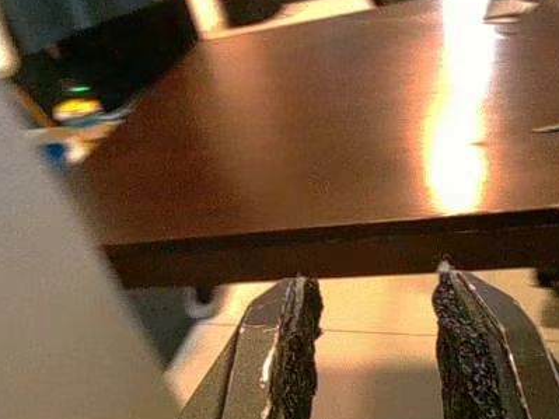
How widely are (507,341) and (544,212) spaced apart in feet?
1.285

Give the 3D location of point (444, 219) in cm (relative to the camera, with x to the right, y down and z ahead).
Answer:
(13.5, 0.8, 45.9)

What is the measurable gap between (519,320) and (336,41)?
0.923 meters

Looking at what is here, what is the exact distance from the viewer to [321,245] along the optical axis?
1.646 ft

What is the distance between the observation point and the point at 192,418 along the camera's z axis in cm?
7.6

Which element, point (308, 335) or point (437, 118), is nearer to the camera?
point (308, 335)

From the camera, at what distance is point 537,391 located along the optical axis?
73 millimetres

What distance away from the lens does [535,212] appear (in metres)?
0.434

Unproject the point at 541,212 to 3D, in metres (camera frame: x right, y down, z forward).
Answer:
(0.204, 0.002, 0.432)

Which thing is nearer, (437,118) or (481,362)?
(481,362)

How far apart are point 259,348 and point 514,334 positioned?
38 mm

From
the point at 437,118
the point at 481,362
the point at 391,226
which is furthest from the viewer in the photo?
the point at 437,118

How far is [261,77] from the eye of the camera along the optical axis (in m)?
0.913

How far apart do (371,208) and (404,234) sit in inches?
1.78

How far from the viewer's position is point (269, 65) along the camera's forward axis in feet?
3.140

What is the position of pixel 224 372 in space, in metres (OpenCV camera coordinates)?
(-0.008, 0.023, 0.082)

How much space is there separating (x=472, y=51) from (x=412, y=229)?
408 mm

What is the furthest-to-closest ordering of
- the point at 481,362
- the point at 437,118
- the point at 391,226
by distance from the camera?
the point at 437,118 > the point at 391,226 > the point at 481,362

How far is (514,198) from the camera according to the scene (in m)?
0.453

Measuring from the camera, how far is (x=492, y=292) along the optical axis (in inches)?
3.72

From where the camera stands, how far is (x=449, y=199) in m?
0.477

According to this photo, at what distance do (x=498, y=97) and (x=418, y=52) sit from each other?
233mm

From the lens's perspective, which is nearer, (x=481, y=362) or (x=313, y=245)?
(x=481, y=362)
